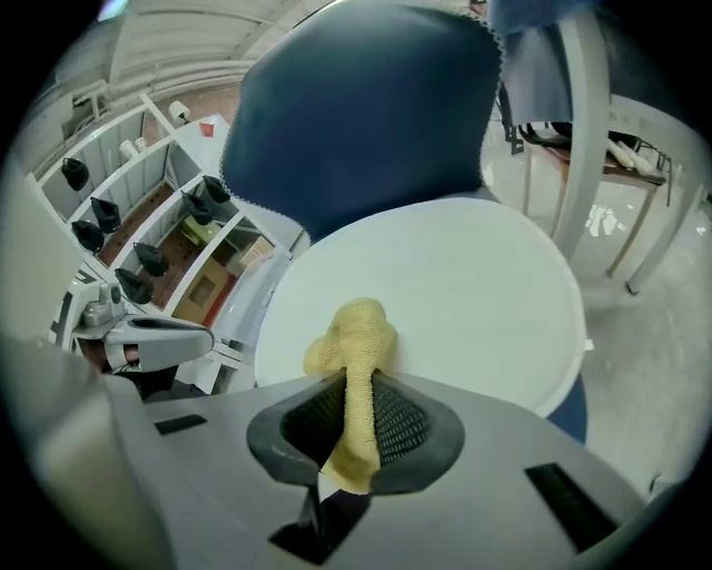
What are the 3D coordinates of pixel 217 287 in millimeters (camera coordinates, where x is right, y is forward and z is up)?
(-1338, 1317, -14)

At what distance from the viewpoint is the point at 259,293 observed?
2.868 feet

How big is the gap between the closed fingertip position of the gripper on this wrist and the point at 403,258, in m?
0.149

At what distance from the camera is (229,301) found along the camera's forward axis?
103.2 centimetres

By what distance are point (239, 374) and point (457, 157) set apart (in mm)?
1437

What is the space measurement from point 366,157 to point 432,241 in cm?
16.8

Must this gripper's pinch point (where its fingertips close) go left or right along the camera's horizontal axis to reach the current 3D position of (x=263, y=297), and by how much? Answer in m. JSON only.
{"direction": "left", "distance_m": 0.544}

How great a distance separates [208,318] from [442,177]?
1858 mm

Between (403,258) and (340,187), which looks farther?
(340,187)

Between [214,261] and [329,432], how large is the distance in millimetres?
1860

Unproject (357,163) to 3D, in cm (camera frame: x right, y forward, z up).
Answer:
(-0.2, 23.4, 19.8)

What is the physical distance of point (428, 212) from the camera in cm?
22.7

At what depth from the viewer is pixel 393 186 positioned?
0.850ft

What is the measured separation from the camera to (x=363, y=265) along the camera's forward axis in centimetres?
23.8

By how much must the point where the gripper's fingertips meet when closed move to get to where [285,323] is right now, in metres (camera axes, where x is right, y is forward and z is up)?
(-0.110, 0.146, -0.006)

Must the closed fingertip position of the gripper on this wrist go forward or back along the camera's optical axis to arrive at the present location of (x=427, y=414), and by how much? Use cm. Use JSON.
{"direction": "back", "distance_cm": 5.3}

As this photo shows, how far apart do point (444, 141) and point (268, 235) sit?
1491 millimetres

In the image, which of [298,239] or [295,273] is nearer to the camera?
[295,273]

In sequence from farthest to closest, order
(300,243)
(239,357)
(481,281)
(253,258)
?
(300,243), (253,258), (239,357), (481,281)

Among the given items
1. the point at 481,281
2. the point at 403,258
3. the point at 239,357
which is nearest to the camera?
the point at 481,281

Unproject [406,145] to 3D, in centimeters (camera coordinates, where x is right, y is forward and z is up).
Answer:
(7.1, 20.0, 20.8)

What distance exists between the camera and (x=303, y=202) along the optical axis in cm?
30.3

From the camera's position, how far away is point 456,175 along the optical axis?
21.9 cm

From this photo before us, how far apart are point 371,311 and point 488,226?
6.96 inches

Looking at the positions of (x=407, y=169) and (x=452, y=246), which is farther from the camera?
(x=407, y=169)

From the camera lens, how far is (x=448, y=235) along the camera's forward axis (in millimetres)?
189

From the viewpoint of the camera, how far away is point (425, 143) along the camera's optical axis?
0.627 ft
